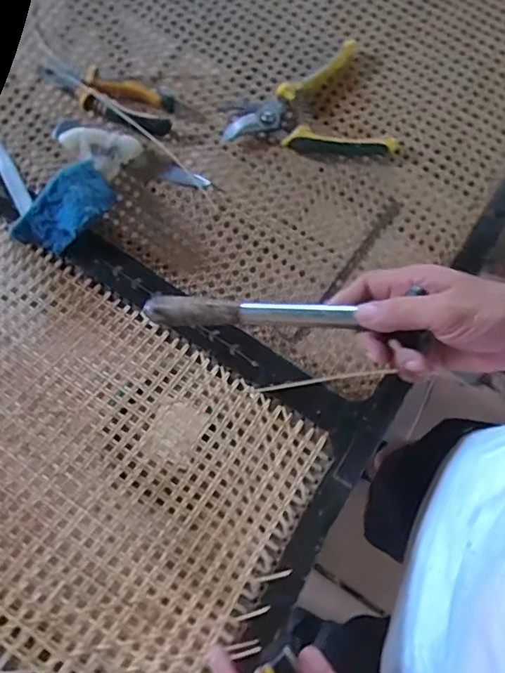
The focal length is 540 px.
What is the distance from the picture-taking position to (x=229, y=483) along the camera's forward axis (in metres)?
0.493

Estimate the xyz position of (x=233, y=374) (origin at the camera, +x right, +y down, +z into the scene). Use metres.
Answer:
(-0.020, 0.038, 0.545)

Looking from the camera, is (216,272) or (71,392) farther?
(216,272)

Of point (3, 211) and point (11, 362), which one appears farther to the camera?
point (3, 211)

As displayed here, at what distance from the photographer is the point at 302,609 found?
45.52 inches

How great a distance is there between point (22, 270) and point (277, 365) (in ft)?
0.921

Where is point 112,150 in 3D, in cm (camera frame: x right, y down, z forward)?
(-15.1, -20.0, 57.8)

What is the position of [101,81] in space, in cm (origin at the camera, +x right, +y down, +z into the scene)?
(-16.7, -28.3, 59.3)

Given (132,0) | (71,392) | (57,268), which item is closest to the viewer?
(71,392)

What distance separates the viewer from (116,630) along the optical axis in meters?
0.393

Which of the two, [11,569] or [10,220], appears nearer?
[11,569]

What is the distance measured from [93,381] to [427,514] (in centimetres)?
35.4

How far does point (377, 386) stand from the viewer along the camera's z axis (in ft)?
1.767

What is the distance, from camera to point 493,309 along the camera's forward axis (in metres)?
0.372

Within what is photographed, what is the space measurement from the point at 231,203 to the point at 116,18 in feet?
0.889

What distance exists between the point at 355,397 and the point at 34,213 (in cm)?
37.9

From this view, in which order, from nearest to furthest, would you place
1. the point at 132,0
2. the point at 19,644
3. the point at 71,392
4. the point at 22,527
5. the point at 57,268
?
1. the point at 19,644
2. the point at 22,527
3. the point at 71,392
4. the point at 57,268
5. the point at 132,0

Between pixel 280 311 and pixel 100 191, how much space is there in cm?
25.0

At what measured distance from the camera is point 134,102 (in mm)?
604

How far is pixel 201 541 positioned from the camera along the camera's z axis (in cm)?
45.6

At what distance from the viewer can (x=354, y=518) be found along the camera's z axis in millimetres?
1221

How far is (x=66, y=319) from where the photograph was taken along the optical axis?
537 millimetres

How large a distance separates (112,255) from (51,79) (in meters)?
0.223
